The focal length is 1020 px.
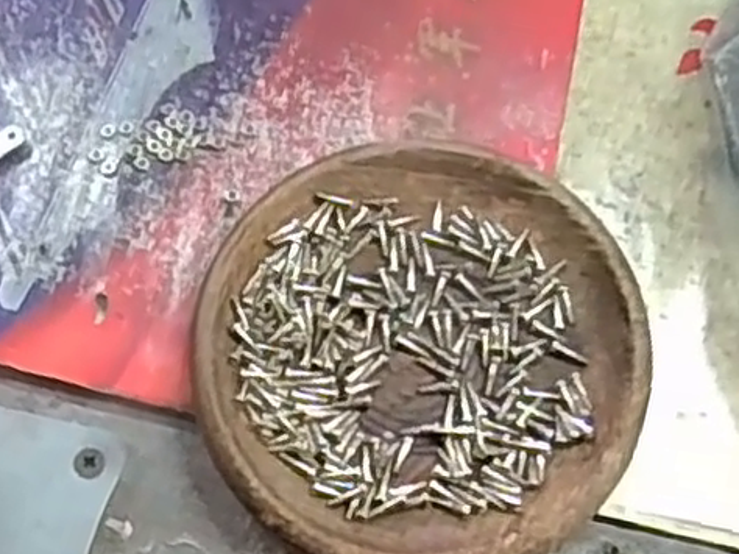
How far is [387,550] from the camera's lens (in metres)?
0.243

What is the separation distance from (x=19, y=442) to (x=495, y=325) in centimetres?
12.8

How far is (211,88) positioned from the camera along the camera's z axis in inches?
11.80

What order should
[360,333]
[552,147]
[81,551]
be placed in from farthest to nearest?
[552,147], [360,333], [81,551]

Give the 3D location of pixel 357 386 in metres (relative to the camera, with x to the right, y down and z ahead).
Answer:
(-0.003, 0.029, 0.267)

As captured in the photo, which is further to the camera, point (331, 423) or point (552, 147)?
point (552, 147)

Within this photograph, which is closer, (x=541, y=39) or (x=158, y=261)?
(x=158, y=261)

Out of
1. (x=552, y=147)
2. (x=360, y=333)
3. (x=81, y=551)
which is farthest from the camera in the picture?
(x=552, y=147)

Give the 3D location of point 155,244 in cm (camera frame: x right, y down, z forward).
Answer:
(-6.0, -0.9, 28.0)

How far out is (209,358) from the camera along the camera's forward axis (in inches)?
10.00

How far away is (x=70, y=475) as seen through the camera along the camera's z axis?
9.89 inches

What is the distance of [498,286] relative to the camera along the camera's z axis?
27.9cm

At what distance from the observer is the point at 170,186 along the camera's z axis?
0.942ft

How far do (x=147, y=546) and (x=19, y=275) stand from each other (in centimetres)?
8.2

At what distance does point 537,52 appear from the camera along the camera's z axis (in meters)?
0.313

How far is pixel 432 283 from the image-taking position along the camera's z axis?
0.279 meters

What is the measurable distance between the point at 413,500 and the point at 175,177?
0.369ft

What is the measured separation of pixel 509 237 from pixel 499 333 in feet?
0.087

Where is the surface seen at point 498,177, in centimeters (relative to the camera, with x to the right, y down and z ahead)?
(3.5, -2.7, 28.2)

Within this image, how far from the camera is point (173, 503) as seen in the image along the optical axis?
0.851 feet

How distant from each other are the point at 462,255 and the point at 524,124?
0.163ft

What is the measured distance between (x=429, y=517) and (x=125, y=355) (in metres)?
0.090

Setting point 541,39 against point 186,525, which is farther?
point 541,39
